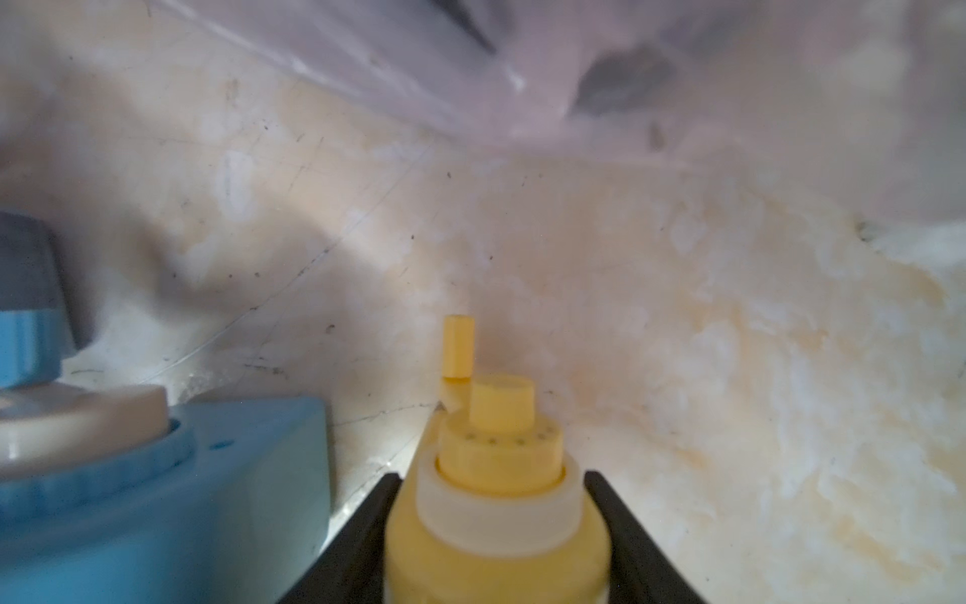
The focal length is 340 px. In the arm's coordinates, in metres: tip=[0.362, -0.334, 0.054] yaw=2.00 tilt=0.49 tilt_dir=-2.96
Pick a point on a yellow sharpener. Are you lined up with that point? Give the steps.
Yellow sharpener: at (496, 522)
Where the gripper would land: (488, 490)
Offset right in the picture ≈ -0.003 m
Offset up in the picture ≈ 0.011 m, ignoring height (the point only appears below the landing spot because of the viewpoint)
Picture right, in the arm's axes = (cos(yaw), sin(yaw)) = (cos(2.00), sin(2.00)) = (-0.416, 0.909)
Picture up, in the arm's axes = (-sin(yaw), cos(yaw)) = (-0.909, -0.416)
Move = offset right · picture right + offset up · picture up = -0.003 · (-0.416, 0.909) + 0.011 · (-0.909, -0.416) = (-0.009, -0.007) m
Goal = tip + move = (0.362, -0.334) + (-0.009, -0.007) = (0.353, -0.341) m
Distance to move = √((-0.009)² + (-0.007)²) = 0.011 m
Lined up (within 0.02 m)? 0.011 < 0.02, so yes
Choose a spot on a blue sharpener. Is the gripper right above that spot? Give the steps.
Blue sharpener: at (157, 497)
Where the gripper would land: (488, 490)
Offset right in the picture ≈ -0.067 m
Offset up in the picture ≈ 0.015 m, ignoring height (the point only appears below the landing spot because of the viewpoint)
Picture right, in the arm's axes = (cos(yaw), sin(yaw)) = (cos(2.00), sin(2.00)) = (-0.416, 0.909)
Picture up, in the arm's axes = (-sin(yaw), cos(yaw)) = (-0.909, -0.416)
Move = offset right · picture right + offset up · picture up = -0.067 · (-0.416, 0.909) + 0.015 · (-0.909, -0.416) = (0.014, -0.067) m
Goal = tip + move = (0.362, -0.334) + (0.014, -0.067) = (0.376, -0.401) m
Distance to move = √(0.014² + (-0.067)²) = 0.068 m
Lined up (within 0.02 m)? 0.068 ≥ 0.02, so no
